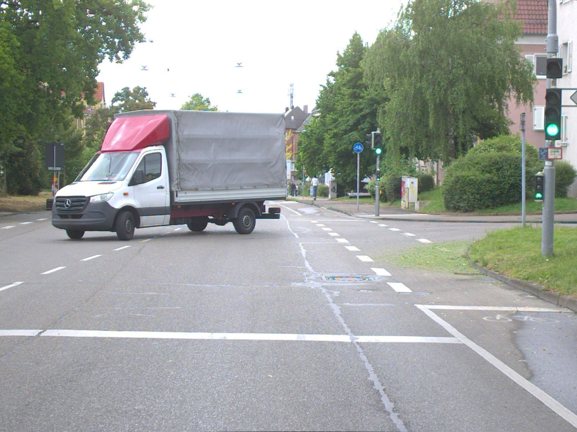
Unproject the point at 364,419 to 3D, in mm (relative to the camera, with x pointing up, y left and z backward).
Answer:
(-1358, -512, -8281)

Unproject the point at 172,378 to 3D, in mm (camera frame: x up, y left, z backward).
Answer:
(-1279, 916, -9757)

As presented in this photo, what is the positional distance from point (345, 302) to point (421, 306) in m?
1.03

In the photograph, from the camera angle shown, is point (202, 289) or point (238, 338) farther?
point (202, 289)

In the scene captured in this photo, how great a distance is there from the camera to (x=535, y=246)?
79.3 feet

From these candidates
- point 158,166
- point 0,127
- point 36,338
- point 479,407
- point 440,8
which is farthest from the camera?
point 440,8

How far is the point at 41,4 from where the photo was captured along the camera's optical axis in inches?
1825

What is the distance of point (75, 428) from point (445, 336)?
19.5ft

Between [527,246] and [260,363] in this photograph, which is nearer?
[260,363]

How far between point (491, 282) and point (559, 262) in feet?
3.95

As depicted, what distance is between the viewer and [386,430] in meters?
7.89

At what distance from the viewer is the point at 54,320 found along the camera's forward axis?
533 inches

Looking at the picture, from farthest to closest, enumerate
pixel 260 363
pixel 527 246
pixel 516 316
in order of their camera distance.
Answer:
pixel 527 246 > pixel 516 316 > pixel 260 363

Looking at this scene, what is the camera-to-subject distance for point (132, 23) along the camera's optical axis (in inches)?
2038

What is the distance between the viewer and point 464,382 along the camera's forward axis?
985cm

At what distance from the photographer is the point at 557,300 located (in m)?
17.3

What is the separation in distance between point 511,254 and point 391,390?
47.1ft

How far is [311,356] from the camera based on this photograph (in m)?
11.1

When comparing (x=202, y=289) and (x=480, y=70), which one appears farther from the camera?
(x=480, y=70)

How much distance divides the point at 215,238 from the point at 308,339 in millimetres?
17353

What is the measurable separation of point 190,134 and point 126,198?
8.47ft

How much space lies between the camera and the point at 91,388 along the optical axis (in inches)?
360

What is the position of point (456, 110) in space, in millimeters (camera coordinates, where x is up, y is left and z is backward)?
(4707, -7543, -55475)
